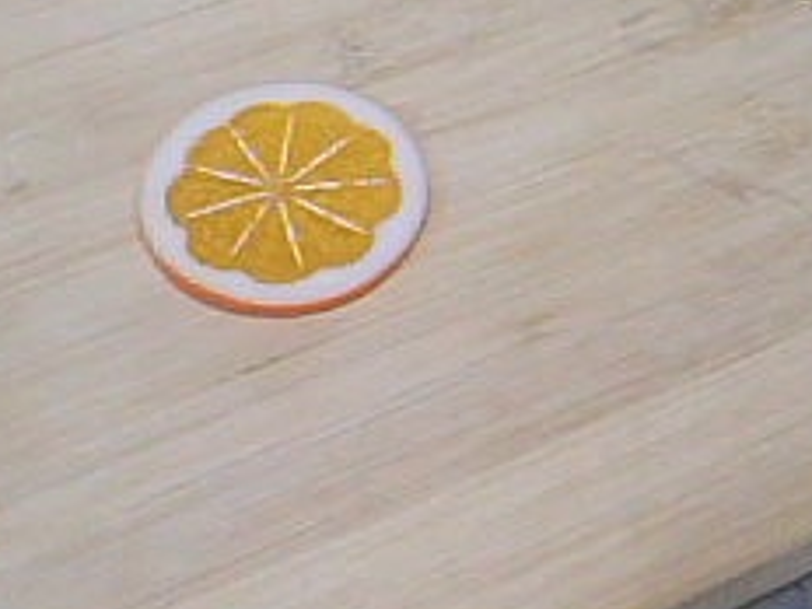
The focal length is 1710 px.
| grip width for the orange slice | 56 millimeters |
